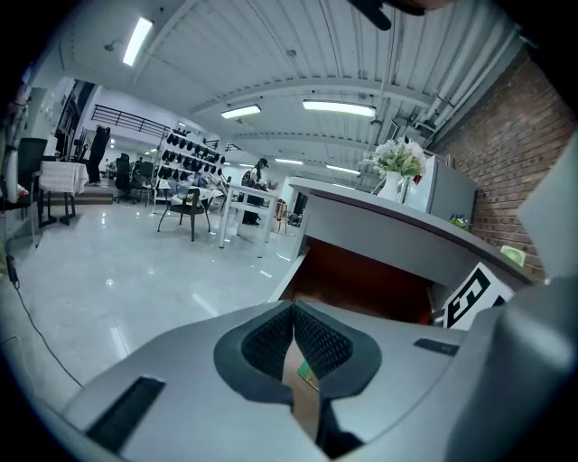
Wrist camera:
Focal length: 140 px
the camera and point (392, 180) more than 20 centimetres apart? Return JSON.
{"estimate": true}
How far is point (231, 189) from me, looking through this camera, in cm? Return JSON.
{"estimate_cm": 141.7}
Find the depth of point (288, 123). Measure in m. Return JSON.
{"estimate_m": 3.066}
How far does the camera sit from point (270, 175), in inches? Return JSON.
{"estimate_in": 186.0}
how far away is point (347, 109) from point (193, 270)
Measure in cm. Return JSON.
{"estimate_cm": 294.3}
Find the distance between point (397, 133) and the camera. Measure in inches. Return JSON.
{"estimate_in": 71.2}
